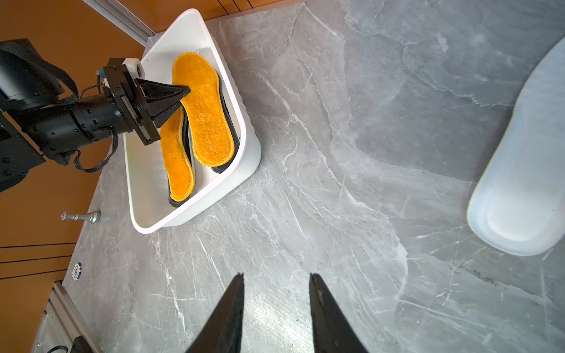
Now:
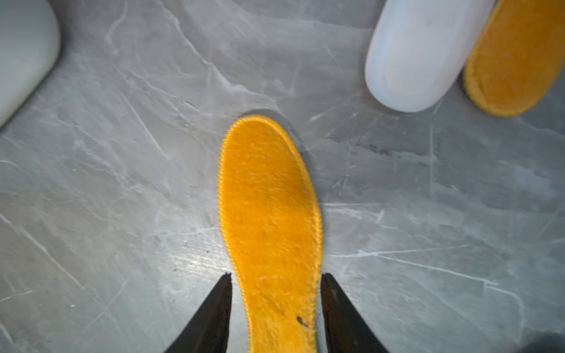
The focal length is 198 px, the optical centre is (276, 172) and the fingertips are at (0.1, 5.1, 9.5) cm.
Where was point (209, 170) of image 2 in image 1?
[332, 254]
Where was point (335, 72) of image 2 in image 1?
[440, 207]
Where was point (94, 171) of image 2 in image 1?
[259, 234]
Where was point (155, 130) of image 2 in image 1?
[300, 219]
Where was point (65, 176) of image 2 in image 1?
[242, 233]
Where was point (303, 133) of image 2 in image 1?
[410, 245]
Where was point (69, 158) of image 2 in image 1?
[246, 223]
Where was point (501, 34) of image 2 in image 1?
out of view
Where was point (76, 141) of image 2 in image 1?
[253, 214]
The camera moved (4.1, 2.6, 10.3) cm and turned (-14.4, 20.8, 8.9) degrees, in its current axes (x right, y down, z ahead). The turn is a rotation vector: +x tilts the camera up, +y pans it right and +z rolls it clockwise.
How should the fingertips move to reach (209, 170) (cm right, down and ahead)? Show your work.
Match in image 1: (332, 254)
Lens distortion: small
Corrected for the turn = (332, 254) rotated by (14.4, -20.8, -8.9) degrees = (264, 195)
Shift in x = 264 - 209 = 55 px
Pixels from centre = 264 - 276 = -12 px
Depth = (focal length * move right - pixels from centre * move ahead) / shift = (198 * 4.1 - (-12) * 10.3) / 55 = (811.8 - (-123.6)) / 55 = 935.4 / 55 = 17.0 cm
Right of the camera = (x - centre x) * depth / focal length = (209 - 276) * 17.0 / 198 = -5.8 cm
Down from the camera = (y - centre y) * depth / focal length = (170 - 172) * 17.0 / 198 = -0.2 cm
From the fingertips = (right, down, depth) - fingertips = (-5.8, -0.2, 17.0) - (0.1, 5.1, 9.5) = (-5.9, -5.3, 7.5) cm
Is that point where the fingertips would close? no
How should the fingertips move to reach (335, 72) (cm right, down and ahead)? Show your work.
Match in image 1: (440, 207)
Lens distortion: small, but non-square pixels can throw off triangulation
Estimated depth ~ 15.1 cm
Right of the camera ~ 4.5 cm
Down from the camera ~ -7.1 cm
From the fingertips = (right, down, depth) - fingertips = (4.5, -7.1, 15.1) - (0.1, 5.1, 9.5) = (4.4, -12.2, 5.6) cm
Is that point where the fingertips would close? no
